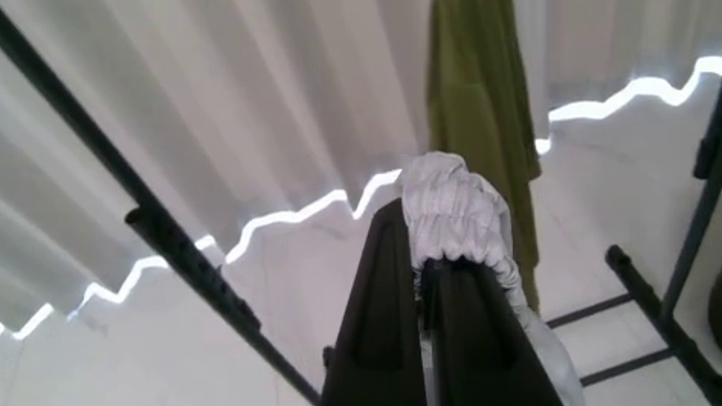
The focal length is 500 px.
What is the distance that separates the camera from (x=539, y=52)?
1284mm

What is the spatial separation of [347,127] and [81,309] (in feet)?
3.287

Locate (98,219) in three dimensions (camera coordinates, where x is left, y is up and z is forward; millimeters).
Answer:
(736, -46, 1394)

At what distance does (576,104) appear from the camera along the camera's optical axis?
4.928ft

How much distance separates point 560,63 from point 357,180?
0.663 m

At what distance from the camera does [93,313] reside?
1501 millimetres

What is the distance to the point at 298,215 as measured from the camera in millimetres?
1532

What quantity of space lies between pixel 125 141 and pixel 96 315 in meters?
0.619

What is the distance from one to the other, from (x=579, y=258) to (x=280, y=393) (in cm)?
79.4

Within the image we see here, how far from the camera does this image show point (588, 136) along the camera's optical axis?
4.745 feet

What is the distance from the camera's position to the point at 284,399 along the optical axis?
1.160 metres

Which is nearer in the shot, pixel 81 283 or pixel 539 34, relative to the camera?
pixel 539 34

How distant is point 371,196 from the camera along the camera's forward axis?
1.511 m

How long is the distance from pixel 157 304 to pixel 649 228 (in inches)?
53.38

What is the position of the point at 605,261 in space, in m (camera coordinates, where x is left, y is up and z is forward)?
(-0.582, -0.141, 1.157)

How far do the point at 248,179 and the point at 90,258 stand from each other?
51.1cm

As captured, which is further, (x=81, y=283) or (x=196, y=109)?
(x=81, y=283)

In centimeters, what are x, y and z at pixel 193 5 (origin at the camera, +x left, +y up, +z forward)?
(35.5, 41.8, 107.2)

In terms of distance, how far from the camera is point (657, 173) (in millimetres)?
1291

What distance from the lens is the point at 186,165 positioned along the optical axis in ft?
4.319
